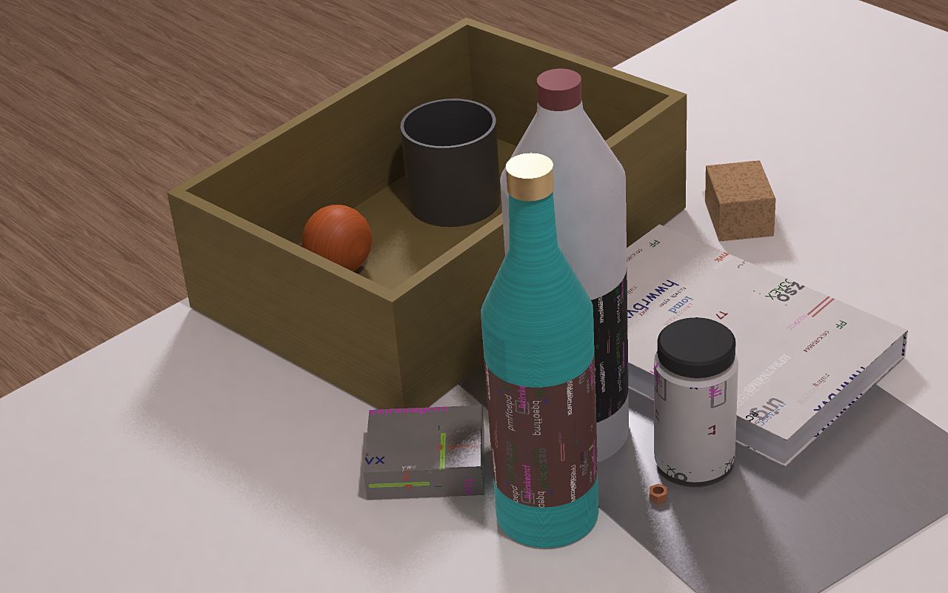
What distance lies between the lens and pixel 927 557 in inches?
47.19

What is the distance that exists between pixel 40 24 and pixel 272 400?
2223 mm

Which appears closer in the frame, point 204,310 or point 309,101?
point 204,310

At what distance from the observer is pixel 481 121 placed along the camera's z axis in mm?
1580

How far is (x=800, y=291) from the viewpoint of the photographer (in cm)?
141.0

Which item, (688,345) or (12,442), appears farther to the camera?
(12,442)

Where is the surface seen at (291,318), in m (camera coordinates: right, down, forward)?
(-0.149, 0.018, 1.387)

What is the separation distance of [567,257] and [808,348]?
271mm

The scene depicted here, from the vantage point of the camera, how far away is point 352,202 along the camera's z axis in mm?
1596

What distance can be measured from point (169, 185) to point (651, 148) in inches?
60.97

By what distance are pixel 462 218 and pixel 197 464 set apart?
0.37m

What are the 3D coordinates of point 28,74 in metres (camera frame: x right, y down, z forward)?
(-0.847, -0.422, 3.233)

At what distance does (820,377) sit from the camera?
1.32 m

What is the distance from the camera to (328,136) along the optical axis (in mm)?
1536

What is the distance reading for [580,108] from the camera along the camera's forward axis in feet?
3.78

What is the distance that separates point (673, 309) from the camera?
140.1 centimetres

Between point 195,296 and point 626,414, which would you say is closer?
point 626,414

